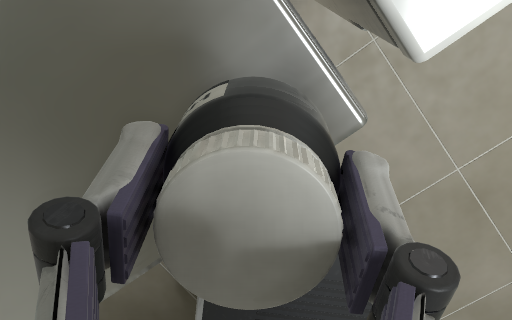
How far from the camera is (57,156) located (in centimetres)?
23.3

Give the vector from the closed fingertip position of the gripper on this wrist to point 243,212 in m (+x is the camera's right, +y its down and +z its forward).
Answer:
(-0.001, 0.003, -0.027)

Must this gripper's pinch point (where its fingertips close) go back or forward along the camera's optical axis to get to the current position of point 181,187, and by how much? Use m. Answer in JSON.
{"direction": "back", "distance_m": 0.029}

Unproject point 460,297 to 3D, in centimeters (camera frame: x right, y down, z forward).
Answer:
(59.1, 39.8, 130.1)

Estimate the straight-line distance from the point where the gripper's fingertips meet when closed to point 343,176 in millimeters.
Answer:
30

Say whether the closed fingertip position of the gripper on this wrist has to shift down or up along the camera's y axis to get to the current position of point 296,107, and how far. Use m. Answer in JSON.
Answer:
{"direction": "up", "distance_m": 0.025}

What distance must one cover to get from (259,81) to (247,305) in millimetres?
69

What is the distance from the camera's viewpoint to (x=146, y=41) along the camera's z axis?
0.685ft

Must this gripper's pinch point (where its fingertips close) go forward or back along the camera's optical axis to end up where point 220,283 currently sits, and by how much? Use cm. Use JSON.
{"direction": "back", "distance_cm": 1.8}

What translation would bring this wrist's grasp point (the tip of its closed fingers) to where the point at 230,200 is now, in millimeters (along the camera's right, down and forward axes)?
(-5, 0, -28)

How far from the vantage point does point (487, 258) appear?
1.247 meters

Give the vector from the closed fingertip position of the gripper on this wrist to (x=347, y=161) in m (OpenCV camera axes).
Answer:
(0.030, -0.009, 0.002)

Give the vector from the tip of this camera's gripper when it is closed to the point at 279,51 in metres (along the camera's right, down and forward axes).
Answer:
(0.013, -0.060, 0.073)

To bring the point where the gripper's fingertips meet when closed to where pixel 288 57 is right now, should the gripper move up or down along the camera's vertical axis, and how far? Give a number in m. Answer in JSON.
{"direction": "up", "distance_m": 0.057}

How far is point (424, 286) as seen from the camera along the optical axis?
9.5 cm

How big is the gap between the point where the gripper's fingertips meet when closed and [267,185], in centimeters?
3.0

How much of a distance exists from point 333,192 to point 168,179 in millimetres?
42

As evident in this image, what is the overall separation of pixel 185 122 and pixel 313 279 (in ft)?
0.189

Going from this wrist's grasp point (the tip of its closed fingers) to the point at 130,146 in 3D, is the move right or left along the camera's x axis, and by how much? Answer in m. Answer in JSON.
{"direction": "left", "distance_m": 0.033}

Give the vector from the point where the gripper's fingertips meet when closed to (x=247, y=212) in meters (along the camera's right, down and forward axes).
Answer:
(0.000, 0.003, -0.027)
